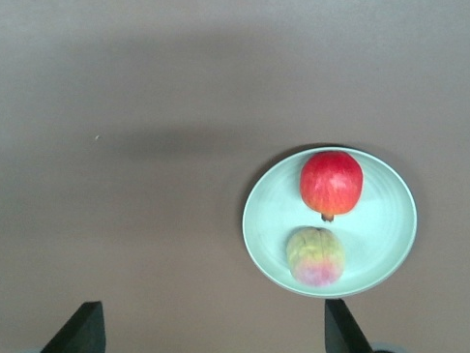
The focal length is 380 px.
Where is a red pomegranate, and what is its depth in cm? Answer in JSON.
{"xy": [332, 175], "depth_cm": 42.5}
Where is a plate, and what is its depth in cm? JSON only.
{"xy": [375, 233], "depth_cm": 51.3}
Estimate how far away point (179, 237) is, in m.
0.56
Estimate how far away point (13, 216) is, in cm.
57.6
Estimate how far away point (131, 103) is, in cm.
48.5
